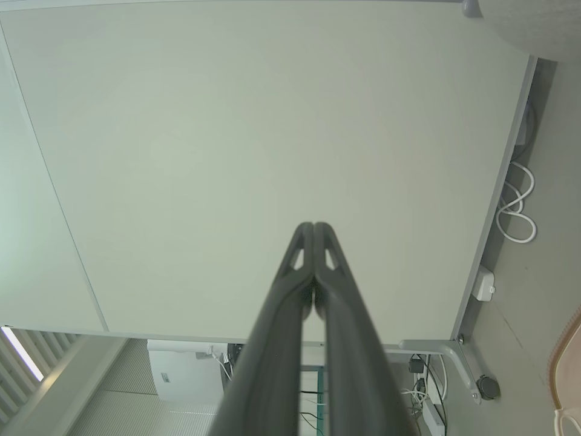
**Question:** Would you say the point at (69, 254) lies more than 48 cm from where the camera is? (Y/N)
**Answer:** Y.

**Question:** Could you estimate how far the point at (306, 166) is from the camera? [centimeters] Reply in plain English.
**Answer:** Roughly 72.6 cm.

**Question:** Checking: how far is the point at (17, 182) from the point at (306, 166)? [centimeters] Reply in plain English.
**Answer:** About 78.0 cm, straight-line.

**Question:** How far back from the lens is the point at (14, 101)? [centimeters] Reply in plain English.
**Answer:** 72.2 cm or so.

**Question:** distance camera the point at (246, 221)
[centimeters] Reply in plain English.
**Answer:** Close to 81.4 cm.

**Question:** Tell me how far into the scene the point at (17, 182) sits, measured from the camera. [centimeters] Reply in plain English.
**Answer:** That's 82.8 cm.

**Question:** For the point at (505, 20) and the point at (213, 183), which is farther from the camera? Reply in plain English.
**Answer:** Probably the point at (213, 183).

